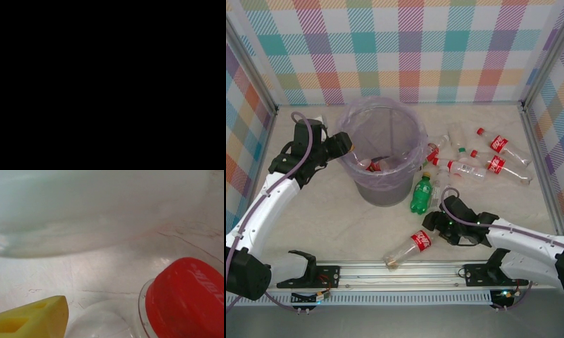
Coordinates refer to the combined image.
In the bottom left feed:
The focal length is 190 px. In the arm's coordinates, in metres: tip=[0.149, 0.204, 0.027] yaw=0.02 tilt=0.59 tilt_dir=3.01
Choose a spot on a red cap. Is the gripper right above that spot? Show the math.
Red cap: pixel (195, 305)
Spot straight below the gripper: (148, 288)
Offset right in the image ~ 0.030 m
Offset up in the image ~ 0.024 m (as if seen from straight overhead; perspective puts the point's pixel below the landing spot)
Image right, in the arm's axes = (cos(yaw), sin(yaw)) = (cos(0.02), sin(0.02)) = (1.000, 0.020)
Image up, in the arm's axes = (-sin(yaw), cos(yaw)) = (-0.020, 1.000)
Move = offset right * image right + offset up * image up = 0.030 * (1.000, 0.020) + 0.024 * (-0.020, 1.000) = (0.030, 0.025) m
Target = tip + move = (0.149, 0.204) + (0.030, 0.025) = (0.179, 0.229) m
Distance to move = sqrt(0.030**2 + 0.025**2) = 0.039 m
Lined up (within 0.02 m)? 0.039 >= 0.02, so no
